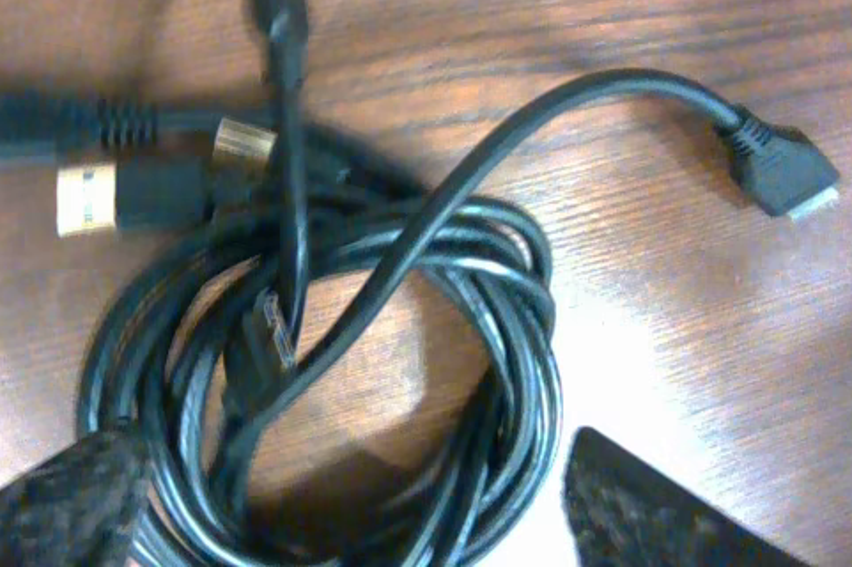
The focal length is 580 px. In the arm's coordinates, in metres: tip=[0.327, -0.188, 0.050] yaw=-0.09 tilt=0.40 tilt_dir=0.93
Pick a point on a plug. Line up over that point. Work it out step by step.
Plug: pixel (783, 174)
Where the gripper would land: (312, 348)
Error right in the picture ≈ 0.136 m
Error up in the picture ≈ 0.048 m
Picture right, in the arm's axes = (cos(yaw), sin(yaw)) = (cos(-0.09), sin(-0.09)) = (0.996, -0.090)
Picture up, in the arm's axes = (-sin(yaw), cos(yaw)) = (0.090, 0.996)
Move = error right × picture right + error up × picture up = 0.136 × (0.996, -0.090) + 0.048 × (0.090, 0.996) = (0.140, 0.036) m
Goal = tip + move = (0.327, -0.188) + (0.140, 0.036) = (0.467, -0.152) m
Distance to move = √(0.140² + 0.036²) = 0.145 m
Lined up before moving (within 0.02 m)? 0.145 ≥ 0.02, so no
